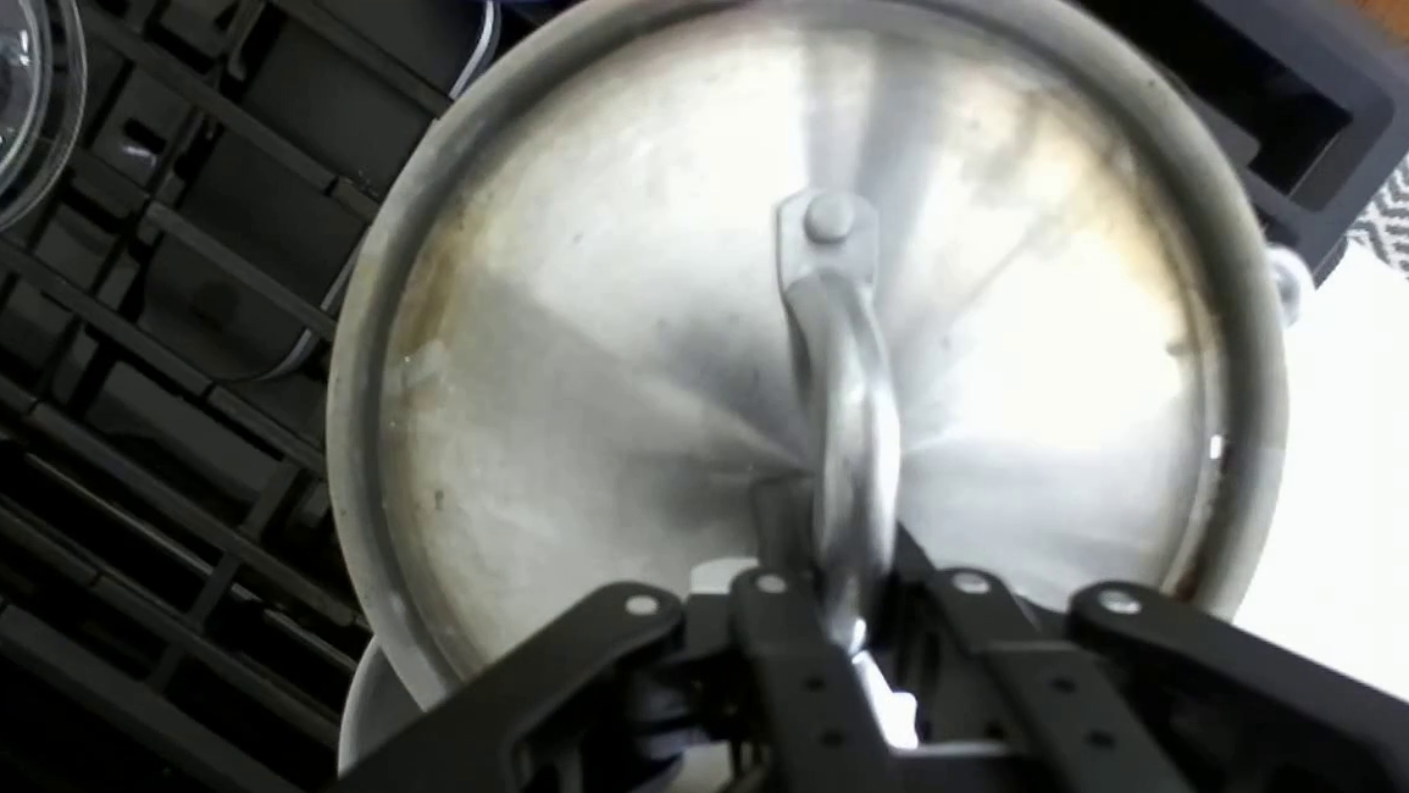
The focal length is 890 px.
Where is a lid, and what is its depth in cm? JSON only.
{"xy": [567, 410], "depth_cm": 19.1}
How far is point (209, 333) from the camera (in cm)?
39.3
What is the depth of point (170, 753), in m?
0.401
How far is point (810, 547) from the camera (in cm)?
14.6
